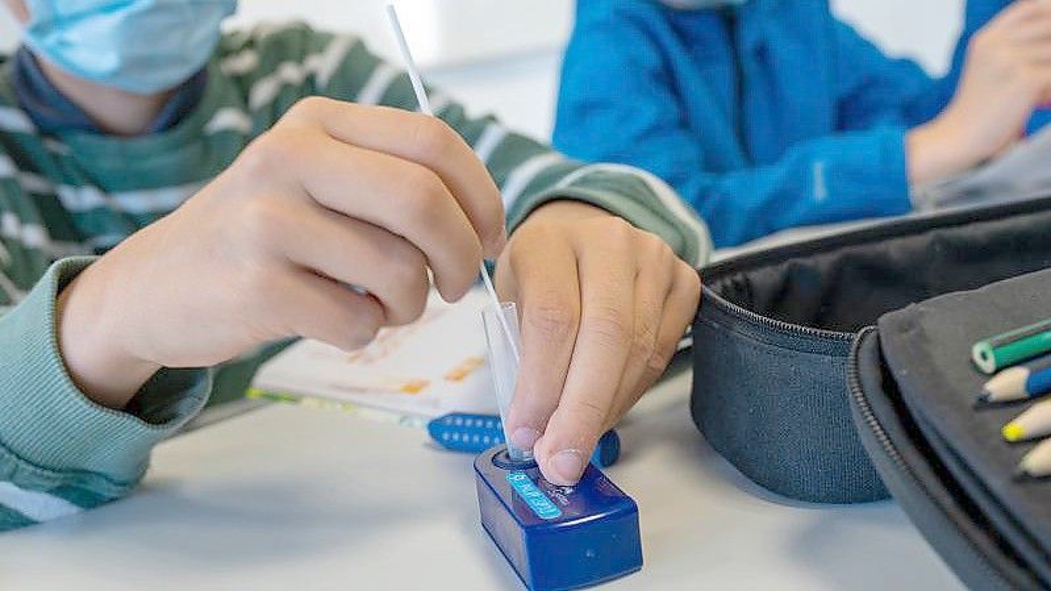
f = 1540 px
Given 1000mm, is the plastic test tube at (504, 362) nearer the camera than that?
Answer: Yep.
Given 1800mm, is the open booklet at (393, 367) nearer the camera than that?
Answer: Yep.
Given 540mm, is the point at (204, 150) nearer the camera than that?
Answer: Nope.
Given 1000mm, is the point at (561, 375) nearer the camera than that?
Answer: Yep.
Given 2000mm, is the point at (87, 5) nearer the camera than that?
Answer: Yep.
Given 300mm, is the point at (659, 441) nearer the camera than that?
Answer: Nope.
